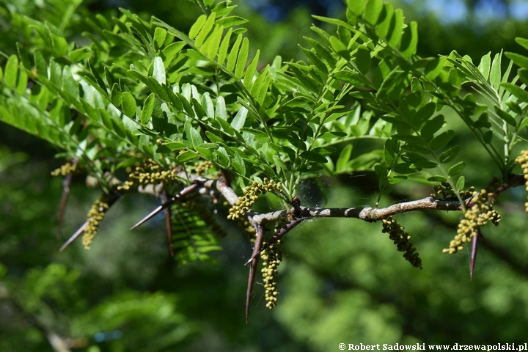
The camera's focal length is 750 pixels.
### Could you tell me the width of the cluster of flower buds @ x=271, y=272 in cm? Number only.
1.0

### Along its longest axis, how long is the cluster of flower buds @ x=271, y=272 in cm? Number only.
4.1

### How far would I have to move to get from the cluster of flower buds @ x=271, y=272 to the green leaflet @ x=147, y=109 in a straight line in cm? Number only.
13.1

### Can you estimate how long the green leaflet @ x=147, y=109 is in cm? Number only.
2.1

